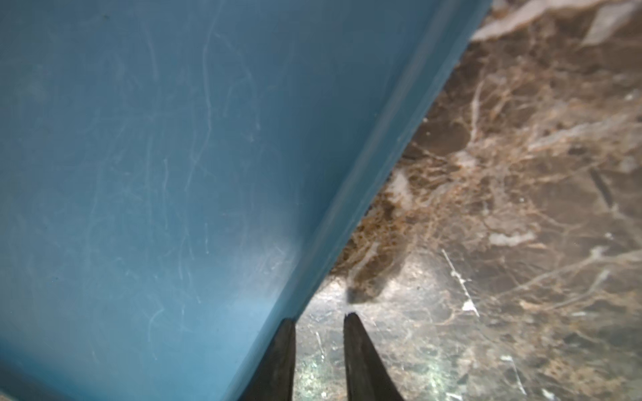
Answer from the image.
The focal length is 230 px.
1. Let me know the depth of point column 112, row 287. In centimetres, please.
11.3 cm
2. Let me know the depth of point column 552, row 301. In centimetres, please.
9.2 cm
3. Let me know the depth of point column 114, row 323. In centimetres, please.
12.0 cm
